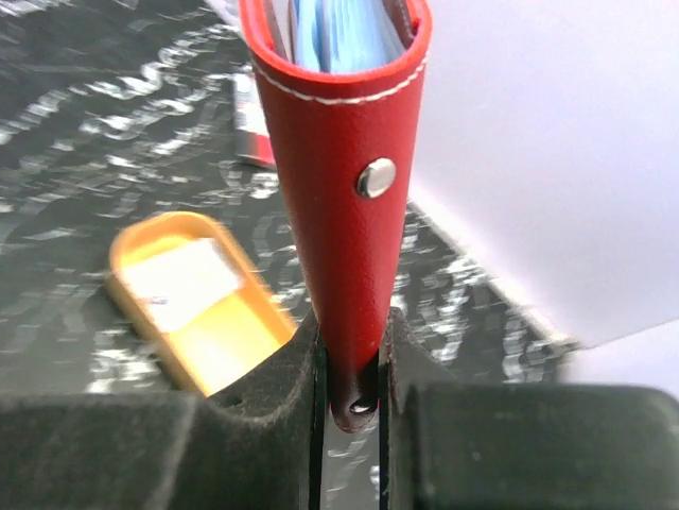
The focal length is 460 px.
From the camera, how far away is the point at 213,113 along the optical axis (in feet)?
1.859

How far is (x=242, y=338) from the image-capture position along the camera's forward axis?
44.8cm

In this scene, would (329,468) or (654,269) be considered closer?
(329,468)

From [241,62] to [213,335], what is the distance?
1.275ft

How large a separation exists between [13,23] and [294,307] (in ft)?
1.277

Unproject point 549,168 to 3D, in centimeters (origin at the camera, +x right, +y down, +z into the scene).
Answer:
(28.5, -11.7, 60.0)

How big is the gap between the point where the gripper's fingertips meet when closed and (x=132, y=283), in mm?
299

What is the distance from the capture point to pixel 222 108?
57.7 cm

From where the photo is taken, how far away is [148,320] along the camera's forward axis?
1.262 ft

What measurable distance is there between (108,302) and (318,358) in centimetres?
36.3

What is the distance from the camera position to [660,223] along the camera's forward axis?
576 mm

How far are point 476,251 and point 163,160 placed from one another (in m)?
0.474

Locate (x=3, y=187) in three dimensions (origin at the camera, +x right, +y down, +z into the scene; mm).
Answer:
(-275, -55, 404)

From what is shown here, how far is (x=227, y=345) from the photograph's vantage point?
1.438 feet

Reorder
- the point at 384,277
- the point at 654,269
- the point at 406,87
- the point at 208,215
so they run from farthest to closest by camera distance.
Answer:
1. the point at 654,269
2. the point at 208,215
3. the point at 384,277
4. the point at 406,87

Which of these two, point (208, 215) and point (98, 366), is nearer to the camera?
point (98, 366)

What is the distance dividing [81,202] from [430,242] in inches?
17.72

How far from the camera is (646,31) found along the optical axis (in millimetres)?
459

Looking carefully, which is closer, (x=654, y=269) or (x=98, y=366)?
(x=98, y=366)

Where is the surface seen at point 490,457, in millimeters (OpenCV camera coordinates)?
(10, 14, 30)

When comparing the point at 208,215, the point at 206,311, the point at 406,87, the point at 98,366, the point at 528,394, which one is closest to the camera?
the point at 528,394

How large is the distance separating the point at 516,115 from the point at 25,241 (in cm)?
54.1

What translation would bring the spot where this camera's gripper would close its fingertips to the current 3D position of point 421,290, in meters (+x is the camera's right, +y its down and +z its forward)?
(0.108, 0.030, 0.481)

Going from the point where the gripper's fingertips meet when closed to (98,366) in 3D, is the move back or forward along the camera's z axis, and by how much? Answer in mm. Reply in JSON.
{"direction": "forward", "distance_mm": 232}

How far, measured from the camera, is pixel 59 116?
46.0 centimetres

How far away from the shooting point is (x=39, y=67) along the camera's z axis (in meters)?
0.471

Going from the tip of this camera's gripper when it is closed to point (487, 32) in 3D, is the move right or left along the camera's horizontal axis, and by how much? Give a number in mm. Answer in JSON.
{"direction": "right", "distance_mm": 170}
